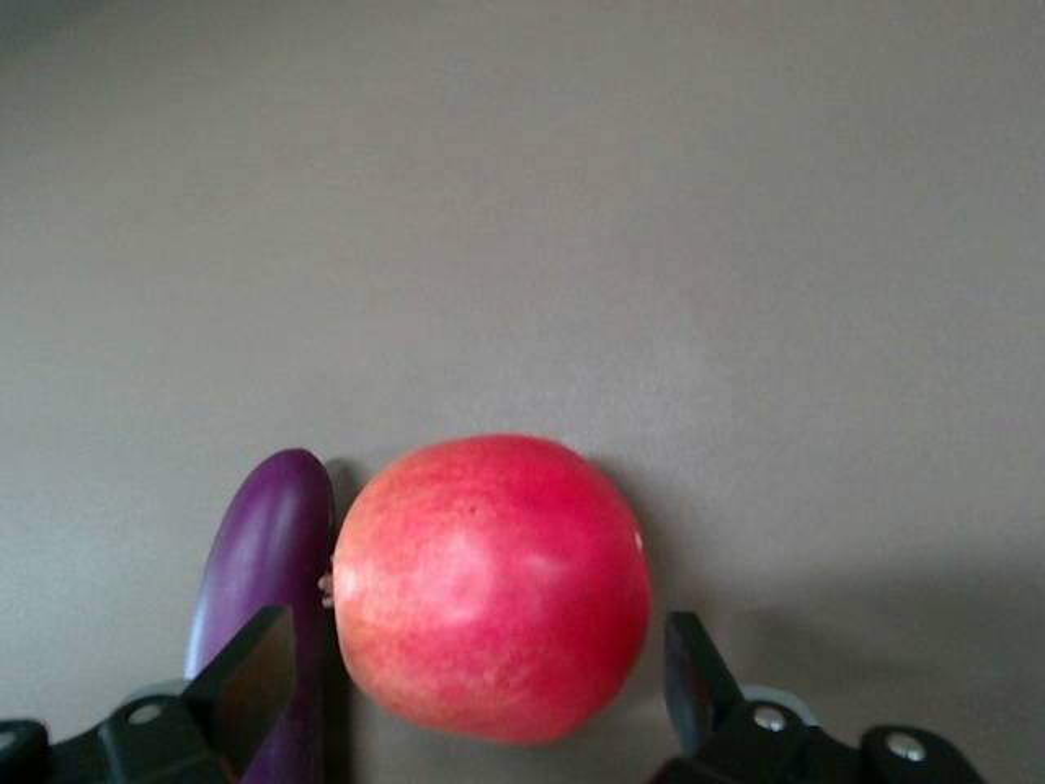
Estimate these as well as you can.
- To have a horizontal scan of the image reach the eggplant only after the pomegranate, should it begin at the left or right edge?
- right
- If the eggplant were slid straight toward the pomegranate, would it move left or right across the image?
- right
